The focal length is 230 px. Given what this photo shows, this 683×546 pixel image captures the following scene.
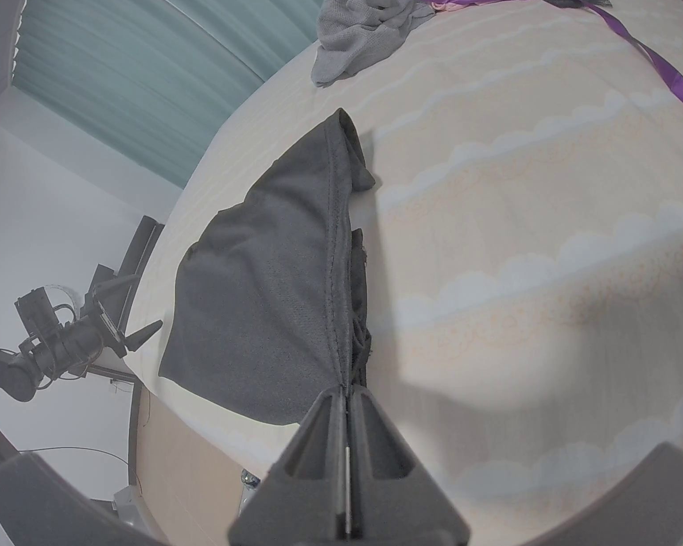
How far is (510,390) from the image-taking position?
0.070 meters

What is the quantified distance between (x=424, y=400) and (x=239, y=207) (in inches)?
8.96

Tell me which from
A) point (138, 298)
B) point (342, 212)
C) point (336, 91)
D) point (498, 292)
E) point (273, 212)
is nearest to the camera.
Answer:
point (498, 292)

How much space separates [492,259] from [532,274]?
19 millimetres

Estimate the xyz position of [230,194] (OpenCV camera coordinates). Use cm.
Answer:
(-19.0, -13.5, 36.0)

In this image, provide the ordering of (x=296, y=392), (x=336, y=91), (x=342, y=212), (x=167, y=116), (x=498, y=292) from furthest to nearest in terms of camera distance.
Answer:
(x=167, y=116) → (x=336, y=91) → (x=342, y=212) → (x=296, y=392) → (x=498, y=292)

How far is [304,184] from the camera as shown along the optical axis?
165mm

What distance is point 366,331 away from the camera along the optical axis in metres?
0.114

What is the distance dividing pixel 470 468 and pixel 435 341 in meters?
0.056

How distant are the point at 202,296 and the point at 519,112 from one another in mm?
290

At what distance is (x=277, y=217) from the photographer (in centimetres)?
17.3

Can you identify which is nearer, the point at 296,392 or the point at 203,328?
the point at 296,392

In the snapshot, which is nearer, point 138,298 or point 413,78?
point 413,78

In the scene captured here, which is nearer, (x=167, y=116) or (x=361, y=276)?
(x=361, y=276)

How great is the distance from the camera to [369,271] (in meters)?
0.131

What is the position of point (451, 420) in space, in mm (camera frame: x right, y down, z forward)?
(44, 60, 78)

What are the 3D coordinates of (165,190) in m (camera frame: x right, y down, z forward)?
(-1.899, -0.892, 2.023)

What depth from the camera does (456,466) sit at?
6.9 cm

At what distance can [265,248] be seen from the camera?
0.167 meters

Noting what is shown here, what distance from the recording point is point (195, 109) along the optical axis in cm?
136.8

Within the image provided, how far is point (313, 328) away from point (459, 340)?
7.1 cm

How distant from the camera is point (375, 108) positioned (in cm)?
19.6

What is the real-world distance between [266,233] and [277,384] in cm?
11.1
